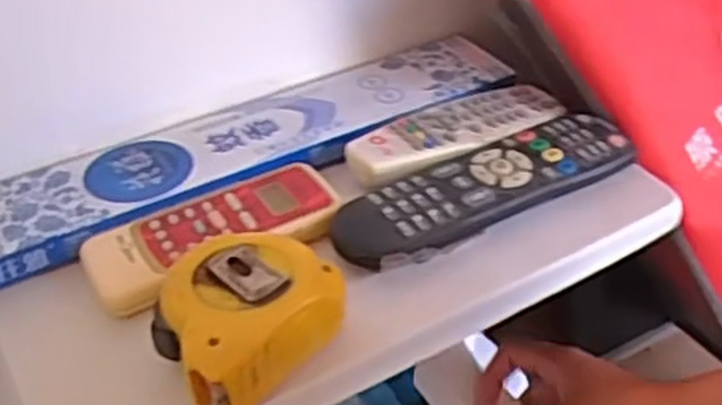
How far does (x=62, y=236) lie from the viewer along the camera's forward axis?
462 millimetres

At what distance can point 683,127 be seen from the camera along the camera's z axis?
552mm

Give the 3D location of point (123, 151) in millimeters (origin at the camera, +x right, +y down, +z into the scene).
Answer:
(-136, -30, 517)

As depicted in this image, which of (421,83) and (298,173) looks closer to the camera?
(298,173)

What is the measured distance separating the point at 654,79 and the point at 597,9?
0.061m

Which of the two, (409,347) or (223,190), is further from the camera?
(223,190)

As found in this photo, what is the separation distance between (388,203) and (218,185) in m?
0.096

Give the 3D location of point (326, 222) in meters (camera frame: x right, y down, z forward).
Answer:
(-0.018, 0.010, 0.475)

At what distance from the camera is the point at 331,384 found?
418 mm

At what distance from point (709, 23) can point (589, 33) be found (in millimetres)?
88

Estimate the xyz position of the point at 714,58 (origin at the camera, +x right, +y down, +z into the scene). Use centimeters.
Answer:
(22.4, -9.1, 55.2)

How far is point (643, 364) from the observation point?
719 mm

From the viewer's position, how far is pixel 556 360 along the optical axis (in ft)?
1.705

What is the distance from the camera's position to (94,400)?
0.405 metres

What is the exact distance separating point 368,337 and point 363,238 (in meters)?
0.052

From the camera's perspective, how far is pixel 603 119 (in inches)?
21.09

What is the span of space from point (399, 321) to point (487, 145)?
0.131m

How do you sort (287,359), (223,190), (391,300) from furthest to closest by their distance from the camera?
(223,190), (391,300), (287,359)

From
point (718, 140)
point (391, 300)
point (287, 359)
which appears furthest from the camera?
point (718, 140)

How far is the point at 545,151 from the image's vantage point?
1.656 ft

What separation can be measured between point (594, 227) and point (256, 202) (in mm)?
186

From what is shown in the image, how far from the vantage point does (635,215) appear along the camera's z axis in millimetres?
496

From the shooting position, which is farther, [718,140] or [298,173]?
[718,140]
